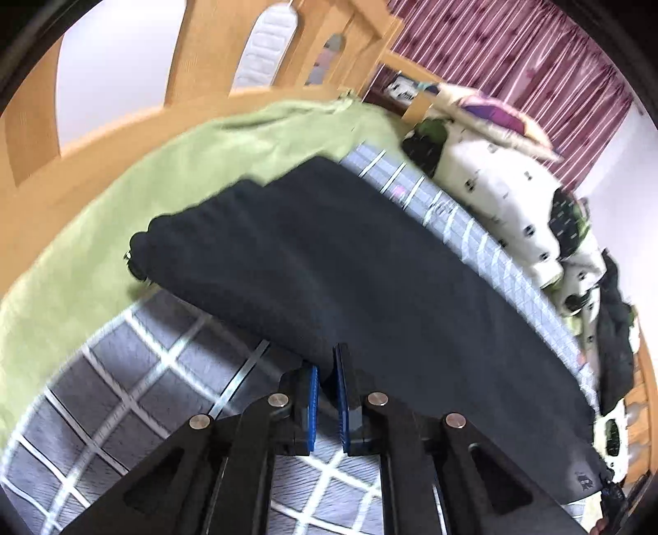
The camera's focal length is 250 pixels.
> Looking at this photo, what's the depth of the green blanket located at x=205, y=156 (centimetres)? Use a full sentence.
From the lens, the green blanket located at x=205, y=156 is about 24.2 centimetres away.
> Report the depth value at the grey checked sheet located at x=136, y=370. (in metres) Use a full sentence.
The grey checked sheet located at x=136, y=370 is at a depth of 0.113 metres.
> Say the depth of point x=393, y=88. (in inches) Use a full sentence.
Along the camera's viewing axis, point x=393, y=88 is 49.4 inches out.
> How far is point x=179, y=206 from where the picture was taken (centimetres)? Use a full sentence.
Point x=179, y=206 sits 19.7 centimetres from the camera.
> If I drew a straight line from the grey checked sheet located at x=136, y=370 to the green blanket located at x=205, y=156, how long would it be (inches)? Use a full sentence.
The vector from the grey checked sheet located at x=136, y=370 to the green blanket located at x=205, y=156 has a length of 9.4 inches.
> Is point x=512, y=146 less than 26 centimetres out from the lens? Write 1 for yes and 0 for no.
0
